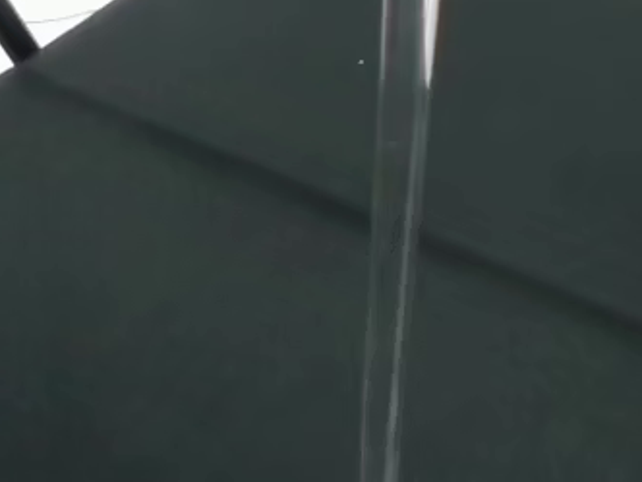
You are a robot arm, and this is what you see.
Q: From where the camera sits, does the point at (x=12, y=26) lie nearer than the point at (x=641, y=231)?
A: no
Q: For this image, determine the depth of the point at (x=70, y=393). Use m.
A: 0.520 meters
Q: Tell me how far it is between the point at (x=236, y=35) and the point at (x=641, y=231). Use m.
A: 0.278 meters
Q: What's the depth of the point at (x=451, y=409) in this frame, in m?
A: 0.522 meters
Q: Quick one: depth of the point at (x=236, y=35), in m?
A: 0.739 meters
